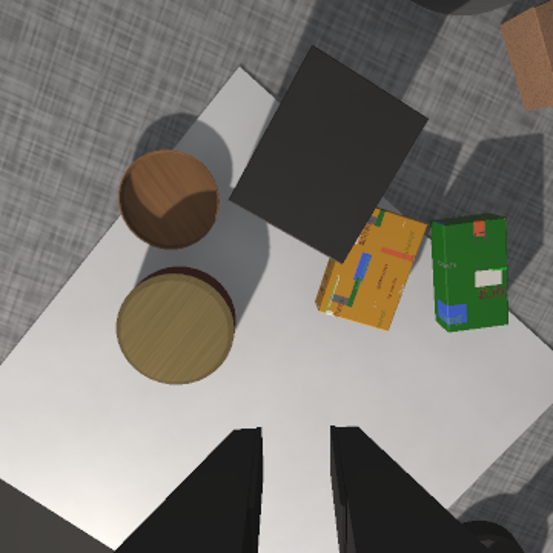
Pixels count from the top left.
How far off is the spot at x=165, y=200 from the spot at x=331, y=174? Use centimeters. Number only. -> 14.9
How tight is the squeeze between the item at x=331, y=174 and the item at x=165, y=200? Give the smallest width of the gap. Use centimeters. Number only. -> 1.2
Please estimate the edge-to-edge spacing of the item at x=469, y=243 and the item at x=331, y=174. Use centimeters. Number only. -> 6.6
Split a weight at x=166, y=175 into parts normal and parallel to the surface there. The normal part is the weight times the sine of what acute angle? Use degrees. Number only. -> 90
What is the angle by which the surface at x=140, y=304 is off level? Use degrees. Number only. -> 1
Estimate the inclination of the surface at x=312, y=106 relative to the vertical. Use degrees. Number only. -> 90
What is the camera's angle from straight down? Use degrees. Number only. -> 13
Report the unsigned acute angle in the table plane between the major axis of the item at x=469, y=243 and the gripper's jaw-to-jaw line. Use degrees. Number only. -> 84
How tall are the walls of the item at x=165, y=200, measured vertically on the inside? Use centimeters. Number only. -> 1.0
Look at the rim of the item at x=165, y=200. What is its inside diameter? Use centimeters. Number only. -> 7.0
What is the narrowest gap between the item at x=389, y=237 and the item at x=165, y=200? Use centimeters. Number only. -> 9.2
